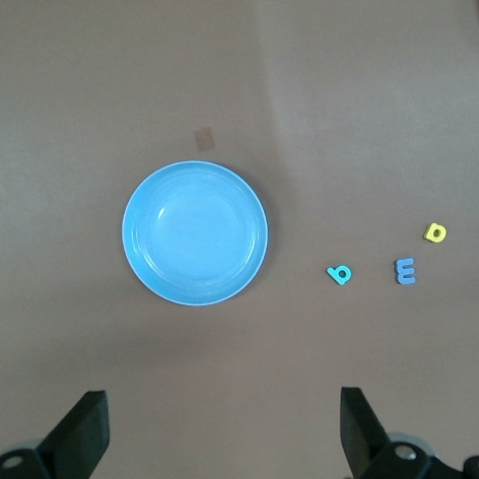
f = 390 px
Q: In the real world, how wide is the blue plate at (194, 227) in millimetres? Roughly is fine.
A: 198
